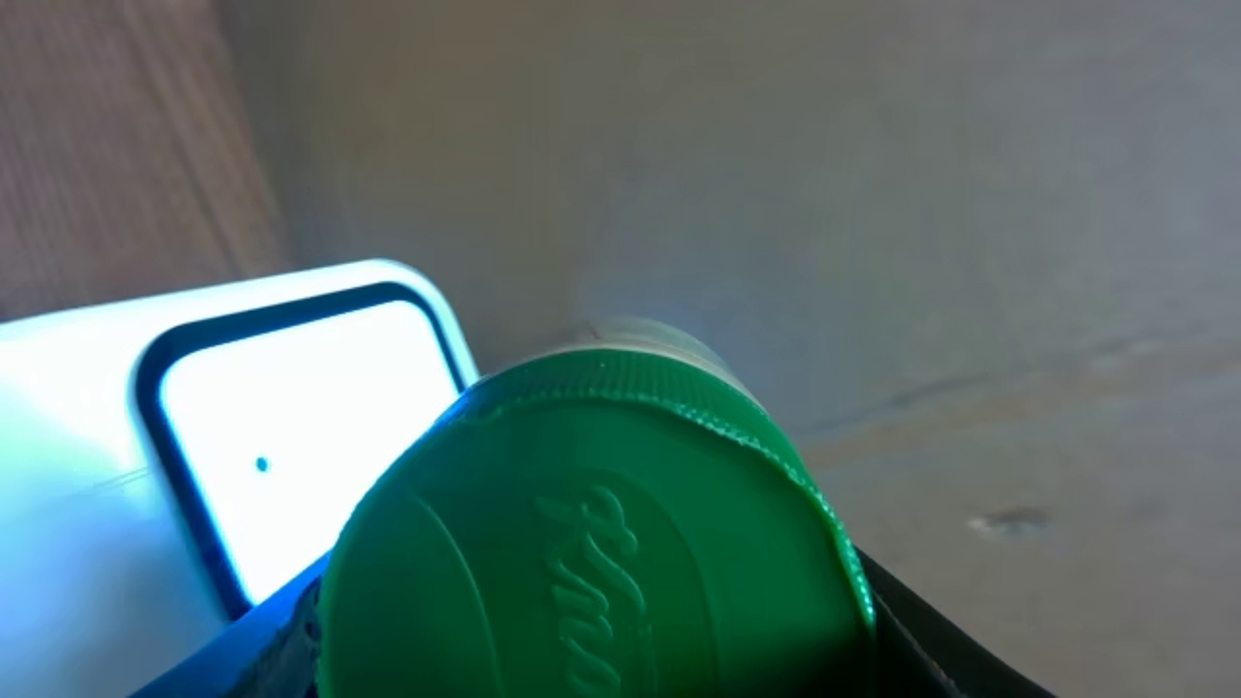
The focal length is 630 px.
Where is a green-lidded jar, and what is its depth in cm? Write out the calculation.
Pixel: (590, 553)
Opposite edges: (355, 510), (830, 510)
Apparent size = 830 - 355 = 475 px
Real size: about 5.2 cm
Depth = focal length * real size / apparent size = 630 * 5.2 / 475 = 6.9 cm
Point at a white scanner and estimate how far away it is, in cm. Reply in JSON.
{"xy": [272, 437], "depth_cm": 13.7}
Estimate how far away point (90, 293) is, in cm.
18.3
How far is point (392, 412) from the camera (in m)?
0.165
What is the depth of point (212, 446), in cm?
12.6
